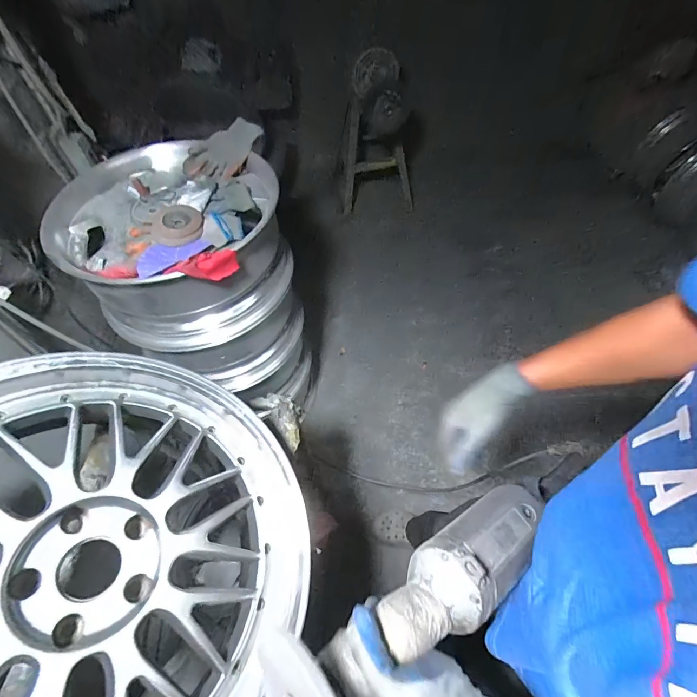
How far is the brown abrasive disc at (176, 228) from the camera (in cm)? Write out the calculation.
Endpoints: (150, 225), (203, 225)
Physical size ~ 11.0 cm
Size in pixels = 203 - 150 = 53 px
Focal length ~ 370 px
Distance from the camera = focal length * physical size / size in pixels = 370 * 11.0 / 53 = 76.8 cm
